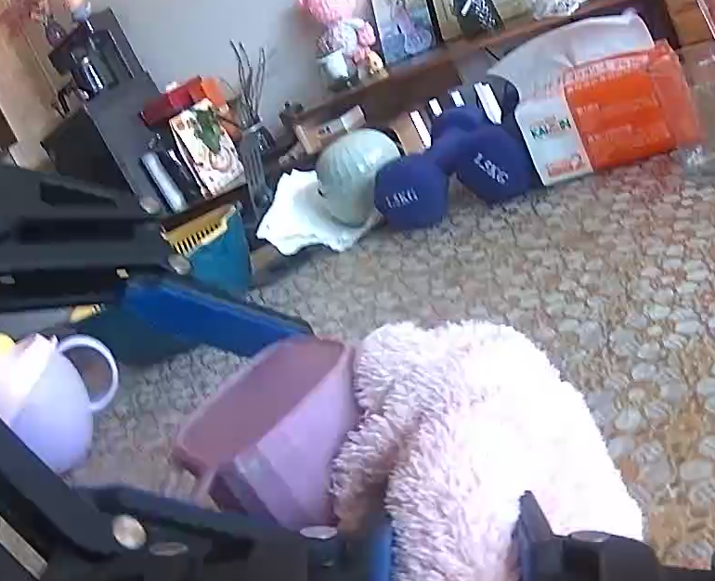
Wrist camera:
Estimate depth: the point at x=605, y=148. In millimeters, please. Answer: Roughly 489 millimeters.
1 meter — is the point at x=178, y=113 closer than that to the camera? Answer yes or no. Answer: No.
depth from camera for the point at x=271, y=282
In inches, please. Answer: Looks like 26 inches.
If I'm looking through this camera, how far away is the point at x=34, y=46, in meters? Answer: The point at x=34, y=46 sits about 2.87 meters away.
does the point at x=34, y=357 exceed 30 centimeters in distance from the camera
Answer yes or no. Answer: Yes.
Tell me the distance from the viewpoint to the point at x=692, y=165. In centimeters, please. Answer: About 42 centimeters from the camera.
